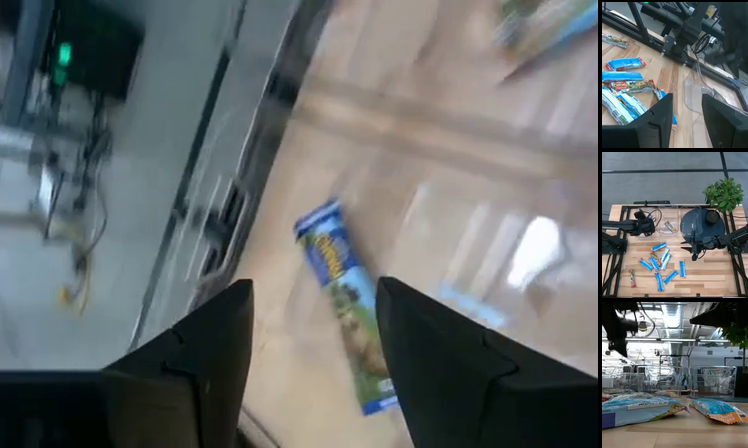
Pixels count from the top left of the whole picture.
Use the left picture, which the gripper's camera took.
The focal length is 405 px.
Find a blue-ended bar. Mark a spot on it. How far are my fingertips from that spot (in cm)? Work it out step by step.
Where the fingertips would meet: pixel (318, 299), depth ~ 11.0 cm
Blue-ended bar: pixel (346, 303), depth ~ 26.0 cm
Ahead = object depth - fingertip depth = 26.0 - 11.0 = 15.0 cm
Right of the fingertips ~ 3.2 cm
Down from the fingertips ~ 2.9 cm
Total distance = sqrt(ahead**2 + right**2 + down**2) = sqrt(15.0**2 + 3.2**2 + 2.9**2) = 15.6 cm
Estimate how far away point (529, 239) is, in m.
0.209
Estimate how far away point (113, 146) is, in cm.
280.3
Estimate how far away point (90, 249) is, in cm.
290.5
